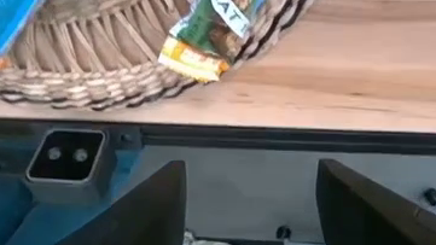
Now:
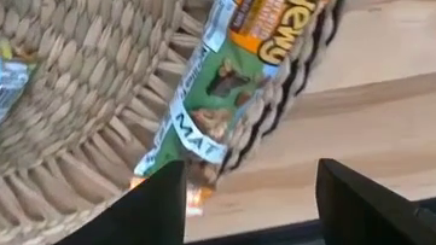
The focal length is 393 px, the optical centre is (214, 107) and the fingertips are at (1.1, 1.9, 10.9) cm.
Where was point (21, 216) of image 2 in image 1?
[73, 64]
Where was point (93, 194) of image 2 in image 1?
[133, 55]
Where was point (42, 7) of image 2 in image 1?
out of view
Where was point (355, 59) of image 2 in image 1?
out of view
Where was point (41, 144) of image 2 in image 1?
out of view
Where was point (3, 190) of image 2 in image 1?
[64, 36]
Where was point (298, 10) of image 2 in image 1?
out of view
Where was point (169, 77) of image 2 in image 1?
out of view
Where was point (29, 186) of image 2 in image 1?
[85, 36]
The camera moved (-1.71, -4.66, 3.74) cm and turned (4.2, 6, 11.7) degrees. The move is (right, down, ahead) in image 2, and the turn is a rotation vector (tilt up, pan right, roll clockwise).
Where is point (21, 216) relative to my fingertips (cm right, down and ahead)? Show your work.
Match in image 1: (73, 64)
Lens distortion: small
With the camera's turn undone = (73, 64) rotated by (-4.2, -6, -11.7) degrees = (22, 126)
Shift in y = 126 - 216 = -90 px
Pixels from centre = 126 - 107 = 19 px
Depth = (focal length × move down - pixels from centre × move ahead) / shift = (393 × (-4.66) - 19 × 3.74) / (-90) = (-1831.38 - 71.06) / (-90) = -1902.44 / (-90) = 21.1 cm
Right of the camera = (x - centre x) × depth / focal length = (21 - 214) × 21.1 / 393 = -10.4 cm
Down from the camera = (y - centre y) × depth / focal length = (216 - 107) × 21.1 / 393 = 5.9 cm
From the fingertips = (right, down, depth) - fingertips = (-10.4, 5.9, 21.1) - (1.1, 1.9, 10.9) = (-11.5, 4.0, 10.2) cm
Would closing now pinch that exact spot? no
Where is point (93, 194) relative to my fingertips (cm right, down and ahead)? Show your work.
Match in image 1: (133, 55)
Lens distortion: small
With the camera's turn undone = (133, 55) rotated by (-4.2, -6, -11.7) degrees = (84, 105)
Shift in y = 105 - 194 = -89 px
Pixels from centre = 105 - 107 = -2 px
Depth = (focal length × move down - pixels from centre × move ahead) / shift = (393 × (-4.66) - (-2) × 3.74) / (-89) = (-1831.38 - (-7.48)) / (-89) = -1823.9 / (-89) = 20.5 cm
Right of the camera = (x - centre x) × depth / focal length = (93 - 214) × 20.5 / 393 = -6.3 cm
Down from the camera = (y - centre y) × depth / focal length = (194 - 107) × 20.5 / 393 = 4.5 cm
From the fingertips = (right, down, depth) - fingertips = (-6.3, 4.5, 20.5) - (1.1, 1.9, 10.9) = (-7.4, 2.6, 9.6) cm
Would closing now pinch that exact spot? no
